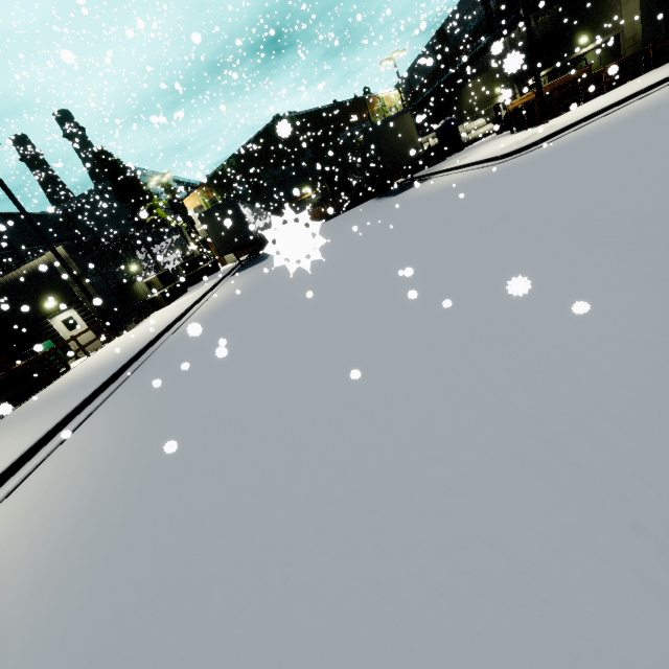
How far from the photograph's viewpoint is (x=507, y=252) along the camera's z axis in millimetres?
5316

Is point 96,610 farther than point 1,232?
No

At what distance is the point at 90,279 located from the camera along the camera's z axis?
54.9ft

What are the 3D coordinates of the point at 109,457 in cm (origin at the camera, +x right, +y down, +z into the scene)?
(-343, 187, 510)

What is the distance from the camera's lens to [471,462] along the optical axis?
2.31 meters

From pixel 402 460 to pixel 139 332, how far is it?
1568 cm

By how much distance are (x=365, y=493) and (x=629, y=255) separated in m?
3.86

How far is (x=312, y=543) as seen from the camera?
2.31m

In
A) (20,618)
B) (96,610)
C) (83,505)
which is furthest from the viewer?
(83,505)

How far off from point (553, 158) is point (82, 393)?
15.1 metres

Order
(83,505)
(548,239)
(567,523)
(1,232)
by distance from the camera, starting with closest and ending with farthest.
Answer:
1. (567,523)
2. (83,505)
3. (548,239)
4. (1,232)

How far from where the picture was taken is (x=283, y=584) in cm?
214

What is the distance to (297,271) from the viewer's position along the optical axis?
1265 cm

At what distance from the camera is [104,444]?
18.5ft

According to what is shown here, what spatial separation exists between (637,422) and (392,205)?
57.4 feet

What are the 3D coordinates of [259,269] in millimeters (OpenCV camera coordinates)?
(-4235, -3702, 18953)

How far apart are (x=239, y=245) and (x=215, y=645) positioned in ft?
71.9

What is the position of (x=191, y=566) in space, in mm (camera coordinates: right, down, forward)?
(-1108, 1798, 2598)

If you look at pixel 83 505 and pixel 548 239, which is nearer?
pixel 83 505

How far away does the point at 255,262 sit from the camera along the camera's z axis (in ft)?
77.7

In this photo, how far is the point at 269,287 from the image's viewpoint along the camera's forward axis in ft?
39.9

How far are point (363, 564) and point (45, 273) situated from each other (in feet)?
68.5

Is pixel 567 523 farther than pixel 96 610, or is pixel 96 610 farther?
pixel 96 610
